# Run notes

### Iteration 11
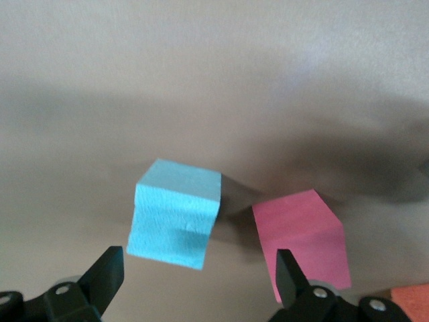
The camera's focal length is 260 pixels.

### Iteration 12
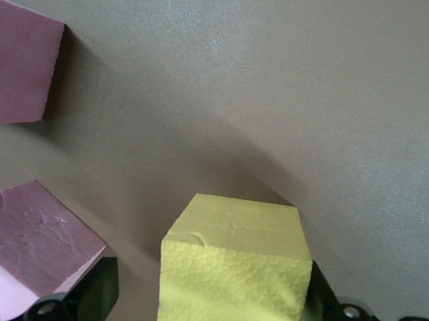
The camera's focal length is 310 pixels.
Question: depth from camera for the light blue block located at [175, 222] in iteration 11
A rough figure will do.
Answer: Approx. 0.18 m


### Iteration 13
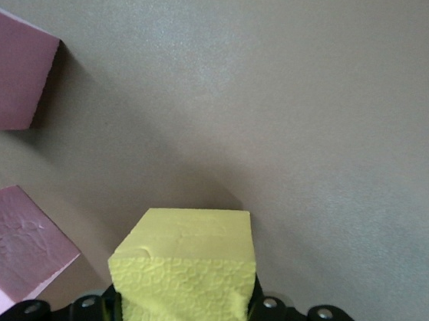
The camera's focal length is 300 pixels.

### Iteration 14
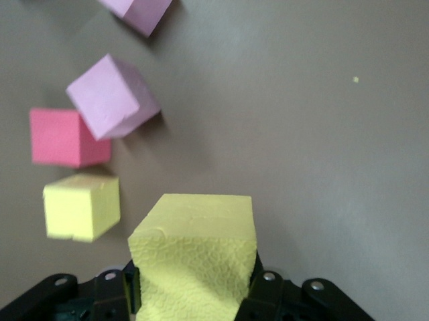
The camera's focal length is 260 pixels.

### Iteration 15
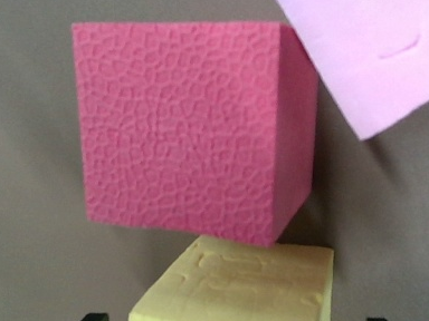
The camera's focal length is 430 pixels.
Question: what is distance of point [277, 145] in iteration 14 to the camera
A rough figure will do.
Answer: Approx. 0.31 m

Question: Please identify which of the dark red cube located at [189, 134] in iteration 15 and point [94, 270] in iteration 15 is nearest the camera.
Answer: The dark red cube located at [189, 134] in iteration 15


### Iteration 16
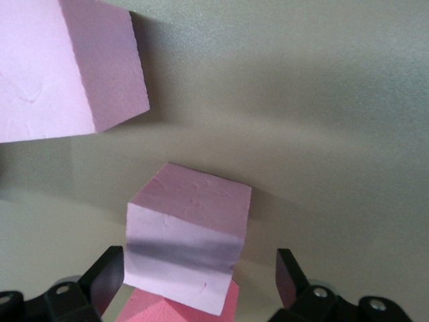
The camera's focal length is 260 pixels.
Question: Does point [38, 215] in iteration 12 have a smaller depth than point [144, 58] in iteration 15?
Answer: No

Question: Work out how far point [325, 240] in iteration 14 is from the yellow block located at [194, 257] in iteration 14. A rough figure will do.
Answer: Approx. 0.25 m

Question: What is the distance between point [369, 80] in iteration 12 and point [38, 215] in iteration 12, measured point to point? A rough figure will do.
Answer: Approx. 0.20 m

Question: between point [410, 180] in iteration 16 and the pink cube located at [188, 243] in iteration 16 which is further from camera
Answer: Point [410, 180] in iteration 16

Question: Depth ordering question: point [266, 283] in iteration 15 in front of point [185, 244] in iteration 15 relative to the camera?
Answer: Yes

